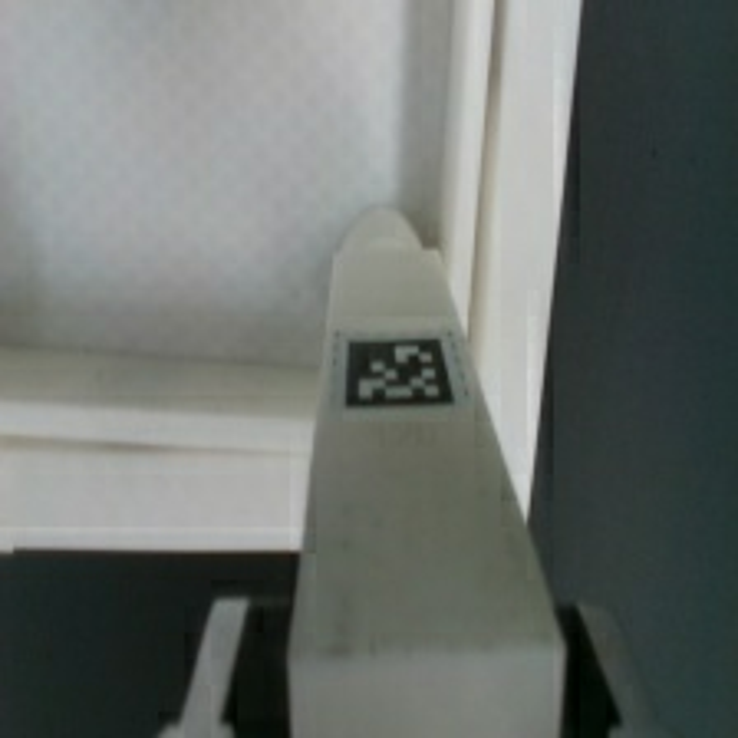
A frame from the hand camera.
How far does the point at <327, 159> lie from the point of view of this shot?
0.177 metres
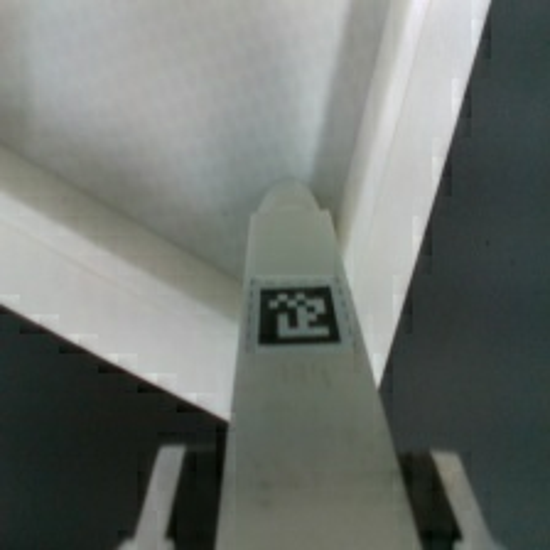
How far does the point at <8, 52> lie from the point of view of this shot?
0.164 metres
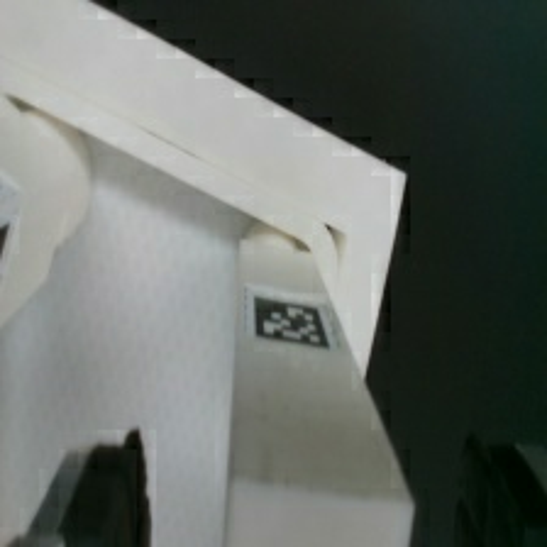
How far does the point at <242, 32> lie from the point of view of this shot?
0.175 metres
